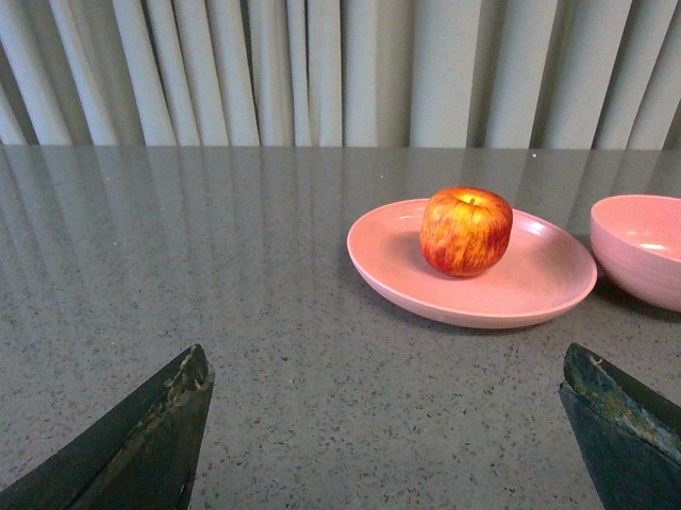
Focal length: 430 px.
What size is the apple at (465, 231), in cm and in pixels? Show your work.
Real size ≈ 7.1 cm
Edges: (456, 275), (474, 188)
Apparent size = sqrt((474 - 456)^2 + (275 - 188)^2) = 89 px
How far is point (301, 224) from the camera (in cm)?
44.5
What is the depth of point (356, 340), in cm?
28.2
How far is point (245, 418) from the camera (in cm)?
22.6
